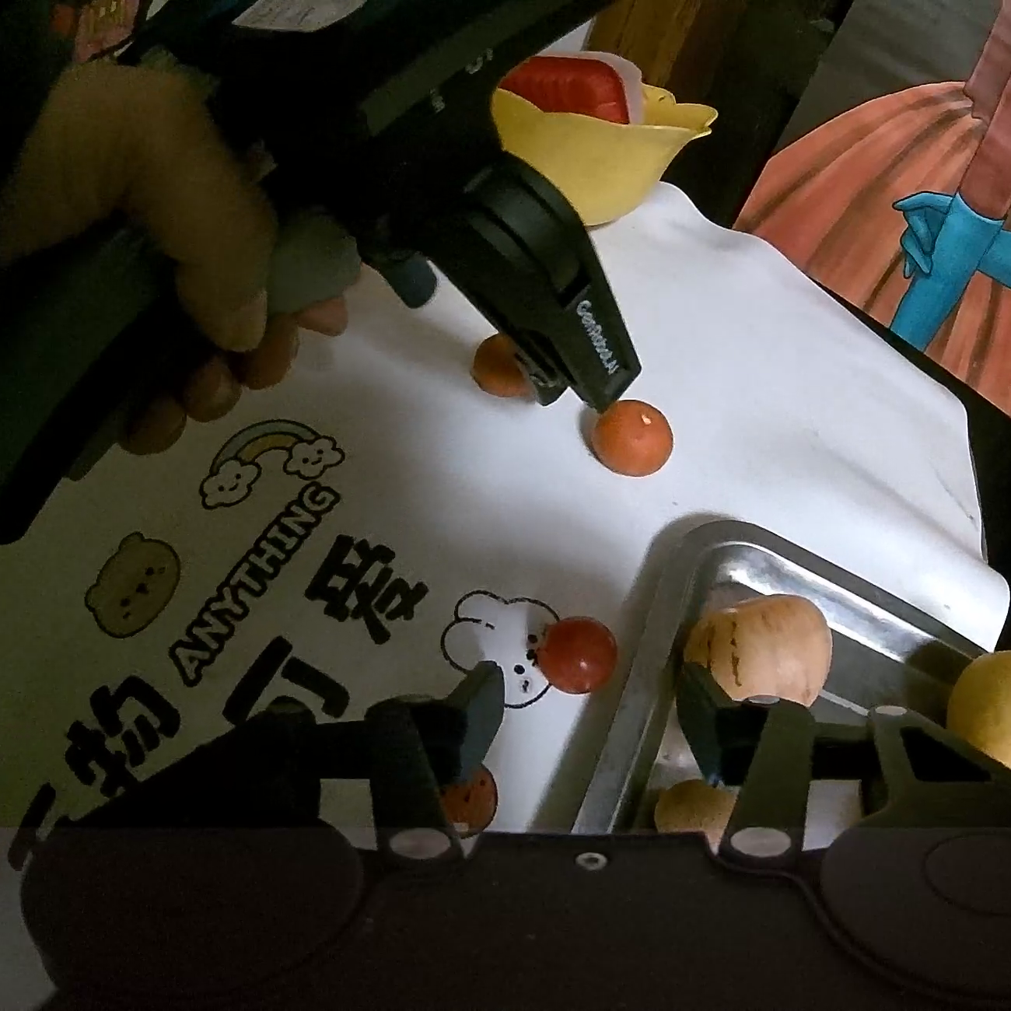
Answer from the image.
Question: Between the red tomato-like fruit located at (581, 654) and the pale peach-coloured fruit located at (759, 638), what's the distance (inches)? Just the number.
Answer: 2.1

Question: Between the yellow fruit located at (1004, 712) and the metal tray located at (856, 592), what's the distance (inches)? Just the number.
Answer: 3.4

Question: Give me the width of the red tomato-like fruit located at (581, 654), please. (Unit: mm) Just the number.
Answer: 26

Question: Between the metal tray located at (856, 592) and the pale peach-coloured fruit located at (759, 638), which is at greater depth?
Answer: metal tray

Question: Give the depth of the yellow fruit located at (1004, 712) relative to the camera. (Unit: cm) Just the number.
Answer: 18.1

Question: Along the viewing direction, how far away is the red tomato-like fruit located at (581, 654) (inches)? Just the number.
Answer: 6.9

